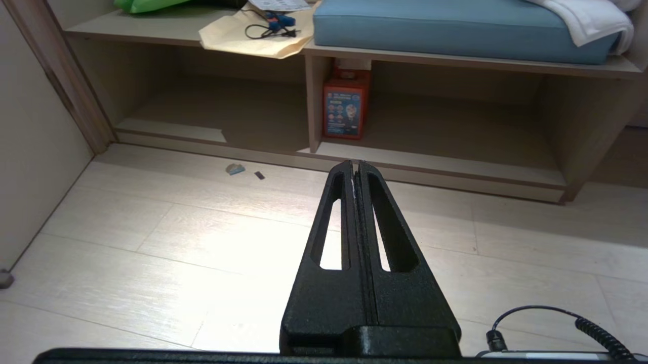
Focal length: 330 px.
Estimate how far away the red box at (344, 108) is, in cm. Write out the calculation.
Actual size ≈ 22.5 cm
Endpoints: (343, 137), (347, 70)
Size in the image = √((347 − 343)² + (137 − 70)²) = 67 px
Distance from the camera = focal length × actual size / size in the image = 330 × 22.5 / 67 = 110.8 cm
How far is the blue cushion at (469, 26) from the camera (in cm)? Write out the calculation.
Actual size ≈ 69.6 cm
Endpoints: (314, 16), (616, 36)
Size in the image = √((616 − 314)² + (36 − 16)²) = 303 px
Distance from the camera = focal length × actual size / size in the image = 330 × 69.6 / 303 = 75.8 cm
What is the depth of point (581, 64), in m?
0.78
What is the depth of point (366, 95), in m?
1.11
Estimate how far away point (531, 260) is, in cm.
88.6
